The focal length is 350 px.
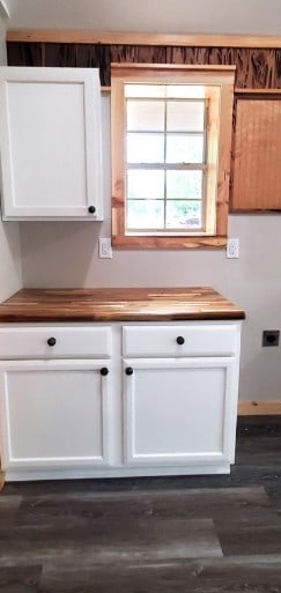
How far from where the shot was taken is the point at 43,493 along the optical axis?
68.9 inches

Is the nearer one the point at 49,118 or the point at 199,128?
the point at 49,118

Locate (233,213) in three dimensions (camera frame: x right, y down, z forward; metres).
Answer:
(0.56, -0.51, 2.11)

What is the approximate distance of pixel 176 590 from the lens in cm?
130

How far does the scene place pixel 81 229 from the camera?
209cm

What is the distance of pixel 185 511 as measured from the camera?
1.63 metres

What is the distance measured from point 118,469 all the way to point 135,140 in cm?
183

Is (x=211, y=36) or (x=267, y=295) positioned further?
(x=267, y=295)

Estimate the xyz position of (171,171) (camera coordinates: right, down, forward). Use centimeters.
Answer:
(19, -78, 214)

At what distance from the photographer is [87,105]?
1649 mm

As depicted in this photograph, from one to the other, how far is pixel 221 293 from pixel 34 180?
4.18 ft

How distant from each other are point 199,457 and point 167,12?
2261 mm

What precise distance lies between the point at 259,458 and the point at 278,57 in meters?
2.25

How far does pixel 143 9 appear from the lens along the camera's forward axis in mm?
1728

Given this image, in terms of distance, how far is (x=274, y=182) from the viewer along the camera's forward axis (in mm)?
2075

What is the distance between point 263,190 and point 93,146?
3.44 ft

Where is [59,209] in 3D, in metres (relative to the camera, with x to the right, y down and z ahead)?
(-0.41, -0.44, 1.77)

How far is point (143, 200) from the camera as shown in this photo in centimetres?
217

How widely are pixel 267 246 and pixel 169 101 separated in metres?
1.07

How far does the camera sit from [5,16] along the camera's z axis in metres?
1.76
